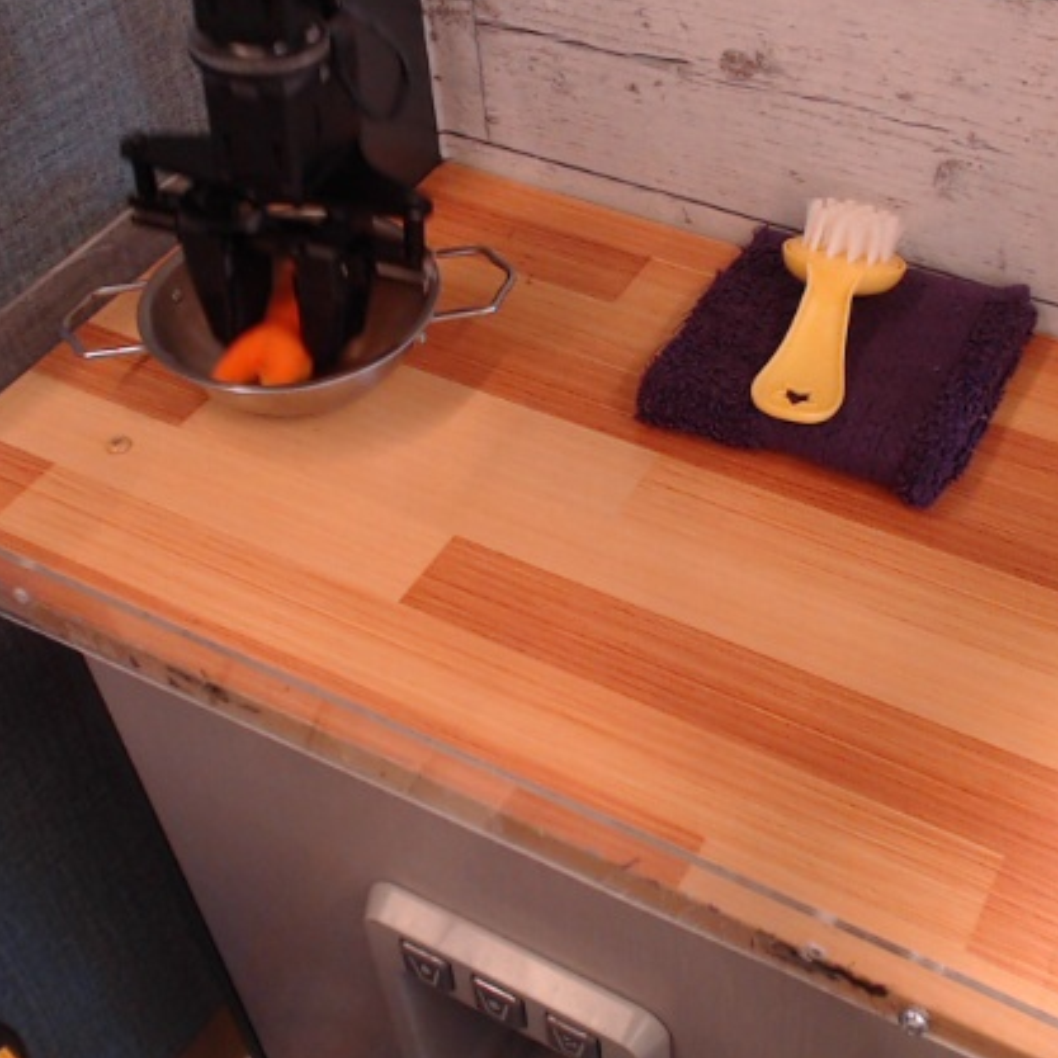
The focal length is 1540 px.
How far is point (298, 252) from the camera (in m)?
0.486
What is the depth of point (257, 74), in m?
0.430
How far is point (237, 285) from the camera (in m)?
0.502
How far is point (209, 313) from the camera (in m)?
0.501
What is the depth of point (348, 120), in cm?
48.5
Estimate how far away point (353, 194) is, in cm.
46.9
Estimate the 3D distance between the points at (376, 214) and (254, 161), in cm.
3.9
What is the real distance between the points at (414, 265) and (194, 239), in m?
0.070
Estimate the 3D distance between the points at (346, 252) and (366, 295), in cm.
3.8
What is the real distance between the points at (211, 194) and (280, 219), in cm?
2.2
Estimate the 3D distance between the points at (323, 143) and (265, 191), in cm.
2.3
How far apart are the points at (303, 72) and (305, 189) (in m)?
0.041
